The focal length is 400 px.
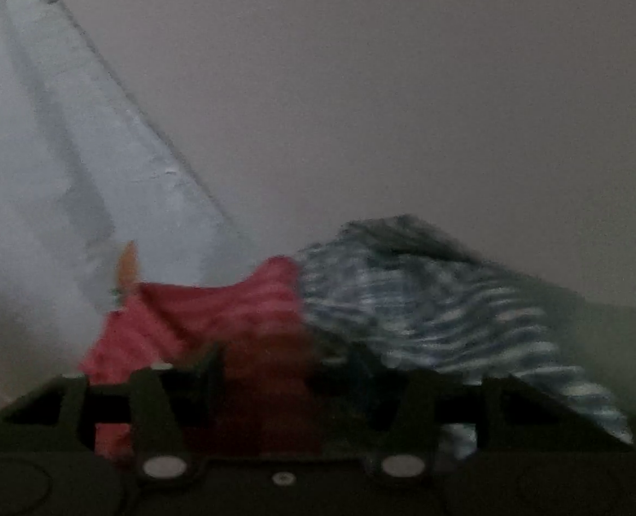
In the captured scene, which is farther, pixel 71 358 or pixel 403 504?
pixel 71 358

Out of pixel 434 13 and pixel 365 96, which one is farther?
pixel 365 96

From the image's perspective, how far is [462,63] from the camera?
130mm

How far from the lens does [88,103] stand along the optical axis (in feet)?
1.11

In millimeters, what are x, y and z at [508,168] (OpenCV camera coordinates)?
(77, -35, 148)

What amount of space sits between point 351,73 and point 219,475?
167 mm

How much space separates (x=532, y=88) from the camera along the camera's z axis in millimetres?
117

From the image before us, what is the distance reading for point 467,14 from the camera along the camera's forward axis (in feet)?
0.37

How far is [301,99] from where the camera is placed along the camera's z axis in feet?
0.67

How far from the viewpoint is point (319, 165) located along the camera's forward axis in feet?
0.78

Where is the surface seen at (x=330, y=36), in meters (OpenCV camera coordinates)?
(0.007, -0.098, 0.161)

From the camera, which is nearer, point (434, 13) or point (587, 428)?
point (587, 428)

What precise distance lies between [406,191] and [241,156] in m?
0.14

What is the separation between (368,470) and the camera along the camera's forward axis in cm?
5.6

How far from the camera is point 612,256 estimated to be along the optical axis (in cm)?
13.5

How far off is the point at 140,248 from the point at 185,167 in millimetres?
96

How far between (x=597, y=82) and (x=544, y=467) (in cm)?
11.3
